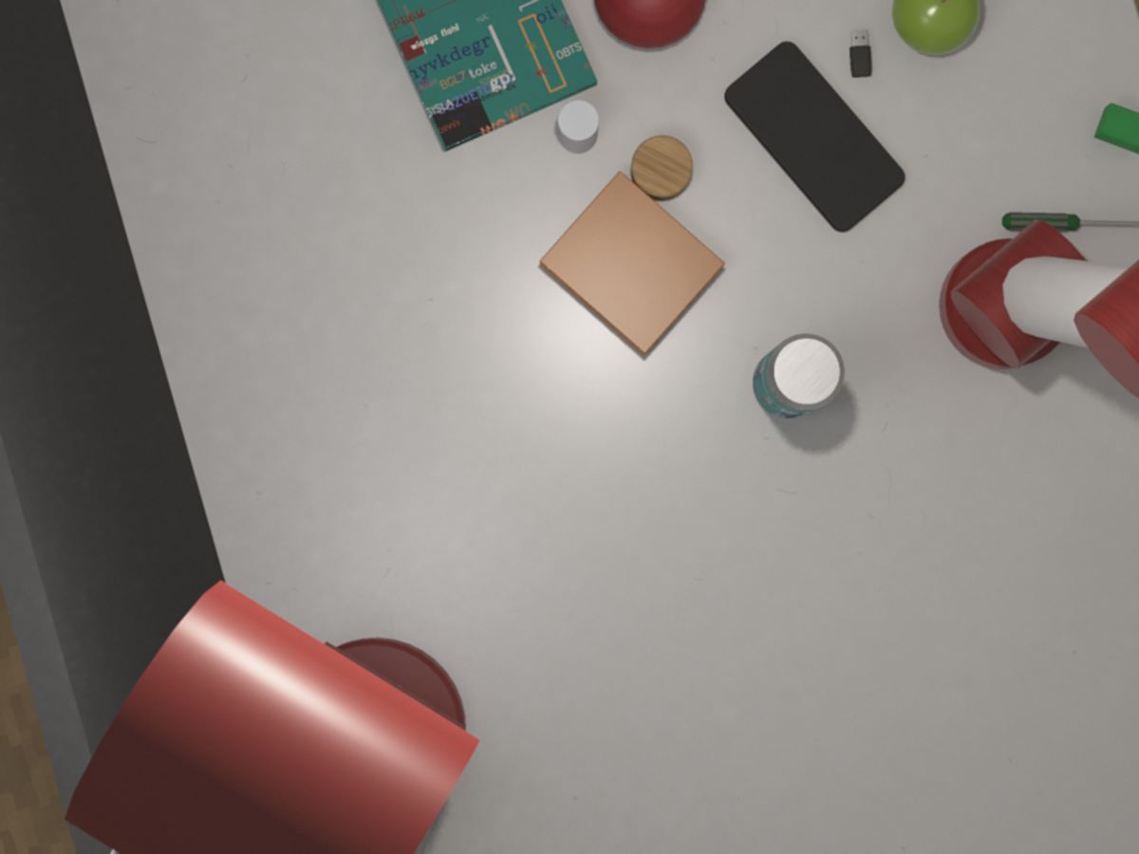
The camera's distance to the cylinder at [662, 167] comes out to 1.61 m.
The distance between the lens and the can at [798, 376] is 1.49 m.
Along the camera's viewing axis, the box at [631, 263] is 1.60 m out.
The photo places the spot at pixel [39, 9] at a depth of 1.54 m.
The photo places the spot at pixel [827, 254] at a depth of 1.63 m.
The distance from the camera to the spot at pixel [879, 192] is 1.62 m.
